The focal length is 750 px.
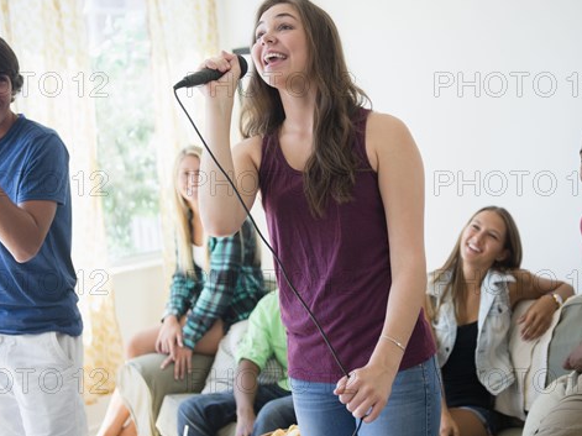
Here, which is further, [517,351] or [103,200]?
[103,200]

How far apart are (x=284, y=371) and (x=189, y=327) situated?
17.8 inches

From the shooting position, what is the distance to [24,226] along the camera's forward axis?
1.78 m

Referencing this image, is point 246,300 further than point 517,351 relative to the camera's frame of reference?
Yes

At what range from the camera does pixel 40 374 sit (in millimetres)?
1881

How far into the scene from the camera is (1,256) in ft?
6.24

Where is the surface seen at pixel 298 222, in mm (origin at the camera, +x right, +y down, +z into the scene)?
(14, 9, 1396)

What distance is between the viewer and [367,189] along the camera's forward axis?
135cm

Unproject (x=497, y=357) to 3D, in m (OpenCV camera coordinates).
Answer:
(0.71, 0.48, 2.57)

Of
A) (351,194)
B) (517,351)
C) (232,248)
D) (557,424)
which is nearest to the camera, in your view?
(351,194)

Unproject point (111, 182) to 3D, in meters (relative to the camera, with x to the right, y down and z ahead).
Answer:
(-0.95, -0.19, 4.00)

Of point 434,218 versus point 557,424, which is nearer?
point 557,424

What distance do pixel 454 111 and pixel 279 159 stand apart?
1.90 m

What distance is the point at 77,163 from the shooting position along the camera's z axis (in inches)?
143

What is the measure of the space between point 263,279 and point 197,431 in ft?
2.42

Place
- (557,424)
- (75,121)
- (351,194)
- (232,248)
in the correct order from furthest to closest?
(75,121), (232,248), (557,424), (351,194)

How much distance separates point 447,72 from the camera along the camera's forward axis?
3137mm

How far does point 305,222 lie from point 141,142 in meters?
2.91

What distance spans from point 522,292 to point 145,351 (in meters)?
1.57

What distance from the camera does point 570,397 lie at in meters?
2.11

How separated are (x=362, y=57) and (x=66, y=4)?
1404 mm

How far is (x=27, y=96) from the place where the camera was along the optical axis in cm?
343

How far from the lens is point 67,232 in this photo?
1.97 meters
